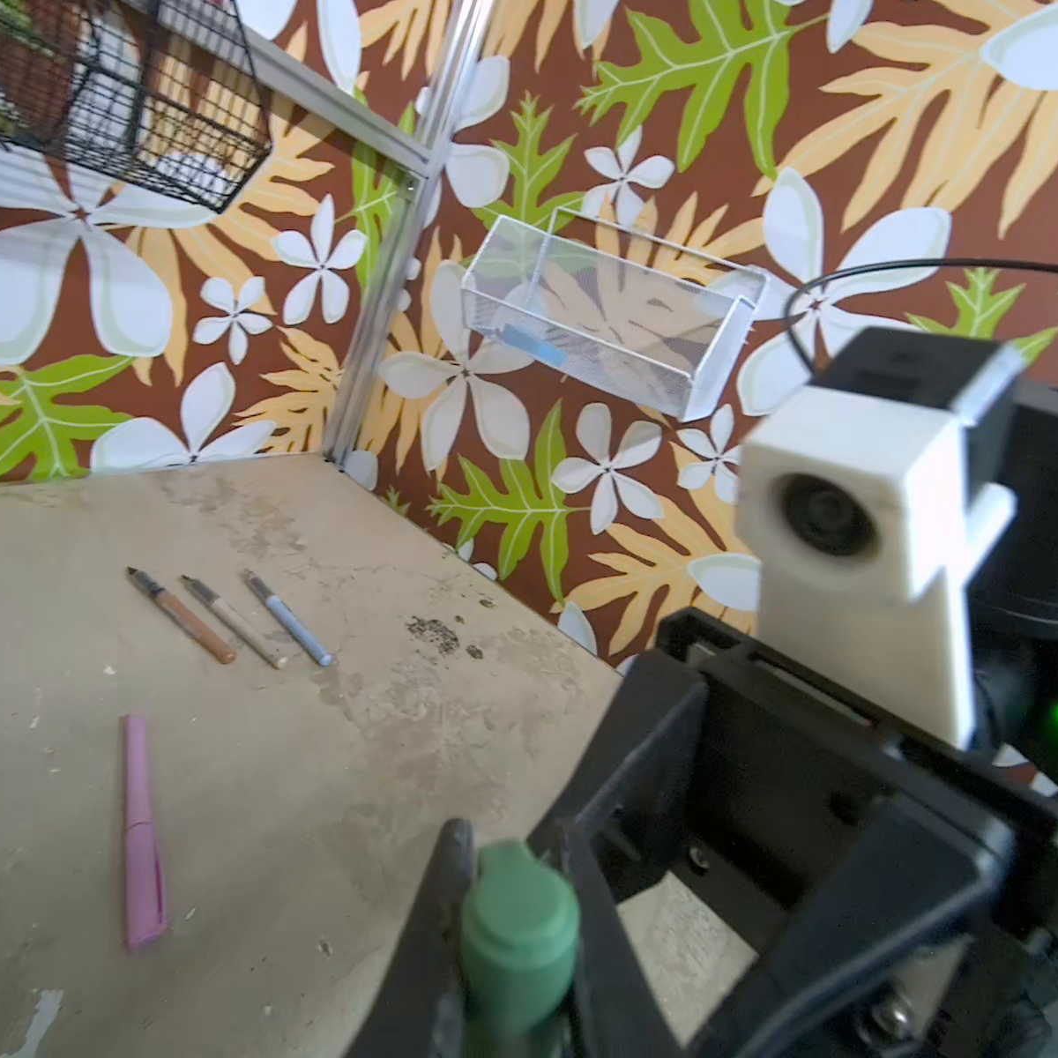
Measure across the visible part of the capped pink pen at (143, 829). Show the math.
Real size: about 12.8 cm
Opposite edges: (140, 715), (146, 943)
Apparent size = sqrt((146 - 140)^2 + (943 - 715)^2) = 228 px
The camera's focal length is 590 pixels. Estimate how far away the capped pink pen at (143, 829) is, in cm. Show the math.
Distance = focal length * real size / apparent size = 590 * 12.8 / 228 = 33.1 cm
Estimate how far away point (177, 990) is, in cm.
27.4
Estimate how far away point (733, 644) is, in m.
0.170
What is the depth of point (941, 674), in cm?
12.6
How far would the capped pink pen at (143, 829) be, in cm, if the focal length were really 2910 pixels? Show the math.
Distance = focal length * real size / apparent size = 2910 * 12.8 / 228 = 163.4 cm
